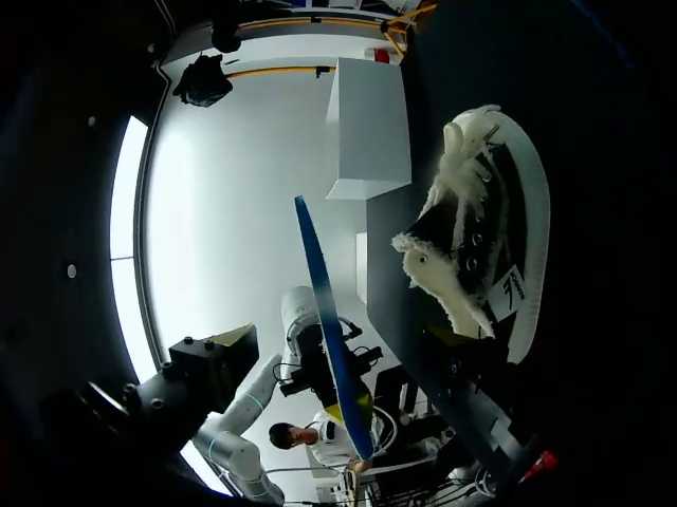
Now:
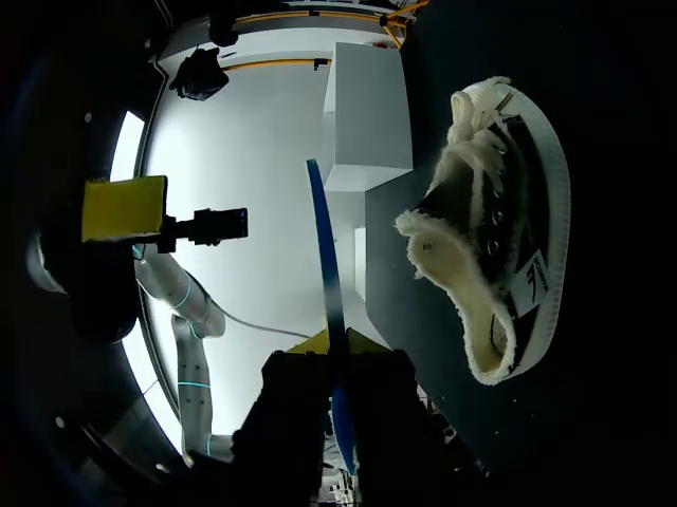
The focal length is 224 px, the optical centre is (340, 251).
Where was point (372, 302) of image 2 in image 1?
[373, 303]
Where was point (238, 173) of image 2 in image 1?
[242, 180]
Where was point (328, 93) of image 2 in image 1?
[331, 104]
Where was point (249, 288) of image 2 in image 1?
[252, 293]
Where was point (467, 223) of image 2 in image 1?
[449, 245]
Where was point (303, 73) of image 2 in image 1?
[305, 81]
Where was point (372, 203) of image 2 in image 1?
[373, 211]
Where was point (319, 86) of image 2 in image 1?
[323, 94]
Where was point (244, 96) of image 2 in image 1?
[248, 103]
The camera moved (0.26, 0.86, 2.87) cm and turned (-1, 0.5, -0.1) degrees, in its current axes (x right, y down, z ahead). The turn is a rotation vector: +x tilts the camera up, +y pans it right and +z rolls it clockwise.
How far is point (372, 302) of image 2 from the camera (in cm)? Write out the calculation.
Match in image 1: (373, 303)
Lens distortion: small
Corrected for the turn = (373, 303) rotated by (1, -0.5, 0.1) degrees = (371, 299)
Shift in y = 299 − 302 = -3 px, too small to triangulate
Depth ≈ 66.4 cm
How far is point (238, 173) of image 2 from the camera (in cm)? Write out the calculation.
Match in image 1: (242, 180)
Lens distortion: too large to triangulate
Depth ≈ 139.2 cm
